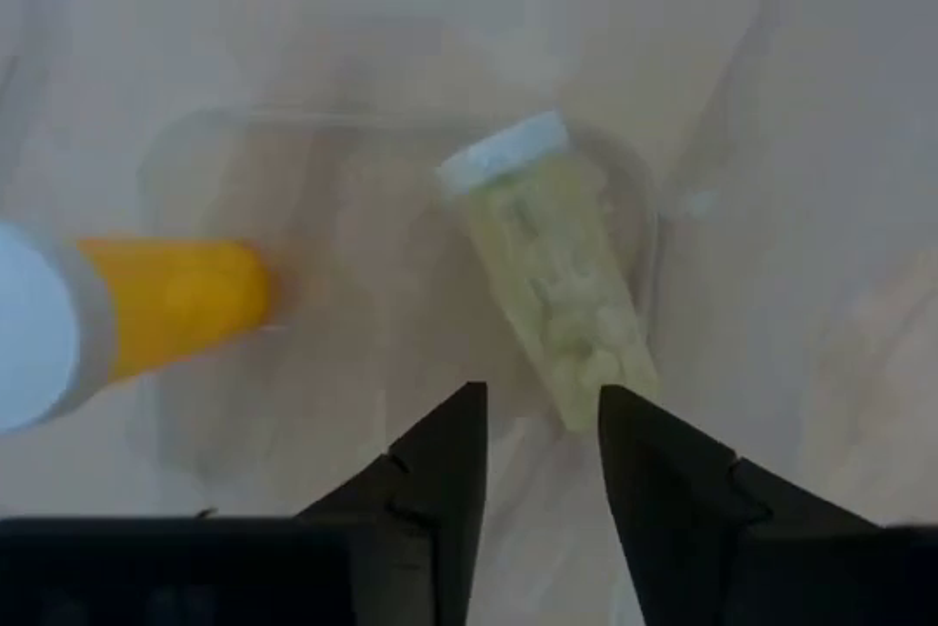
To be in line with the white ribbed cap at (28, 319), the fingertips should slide 6.6cm to the left.
